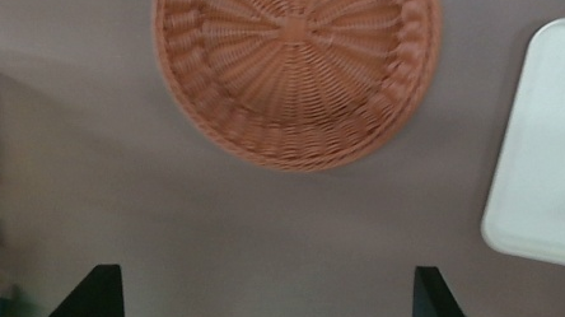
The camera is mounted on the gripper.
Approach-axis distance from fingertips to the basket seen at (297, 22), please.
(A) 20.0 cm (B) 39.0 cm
(B)
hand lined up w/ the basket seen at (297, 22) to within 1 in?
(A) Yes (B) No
(B)
